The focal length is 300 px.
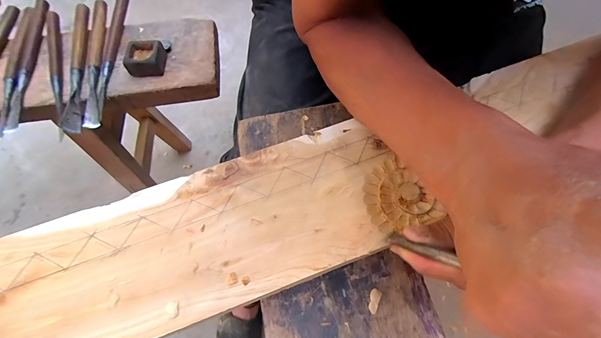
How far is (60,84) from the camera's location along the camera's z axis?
42.5 centimetres

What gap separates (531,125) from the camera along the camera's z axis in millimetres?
277

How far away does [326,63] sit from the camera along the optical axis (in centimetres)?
27.9

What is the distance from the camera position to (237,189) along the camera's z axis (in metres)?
0.26

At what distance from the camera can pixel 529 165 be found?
0.14 meters

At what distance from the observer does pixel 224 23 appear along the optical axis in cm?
123.4

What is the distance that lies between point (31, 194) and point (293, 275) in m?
1.01

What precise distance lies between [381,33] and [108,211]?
0.909ft

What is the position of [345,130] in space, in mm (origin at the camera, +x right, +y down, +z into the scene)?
(43, -36, 280)

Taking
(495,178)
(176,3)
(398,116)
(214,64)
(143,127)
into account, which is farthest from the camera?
(176,3)

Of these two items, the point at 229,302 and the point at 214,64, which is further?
the point at 214,64

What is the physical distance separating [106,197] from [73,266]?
72.2cm

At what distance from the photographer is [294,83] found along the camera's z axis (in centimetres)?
38.0

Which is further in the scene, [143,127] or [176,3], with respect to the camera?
[176,3]

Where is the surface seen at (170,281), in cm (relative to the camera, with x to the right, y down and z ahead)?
(-9.9, 8.6, 22.5)

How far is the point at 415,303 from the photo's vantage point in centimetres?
26.2

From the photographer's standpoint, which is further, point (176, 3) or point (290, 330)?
point (176, 3)

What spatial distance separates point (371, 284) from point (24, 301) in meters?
0.28

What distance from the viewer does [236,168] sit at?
26.4 centimetres

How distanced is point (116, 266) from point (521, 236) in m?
0.26

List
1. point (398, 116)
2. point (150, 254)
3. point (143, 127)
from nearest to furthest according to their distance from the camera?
point (398, 116)
point (150, 254)
point (143, 127)

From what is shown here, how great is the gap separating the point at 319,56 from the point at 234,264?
0.669 feet

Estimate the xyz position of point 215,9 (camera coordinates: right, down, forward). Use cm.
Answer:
(-36.4, -68.7, 126.9)
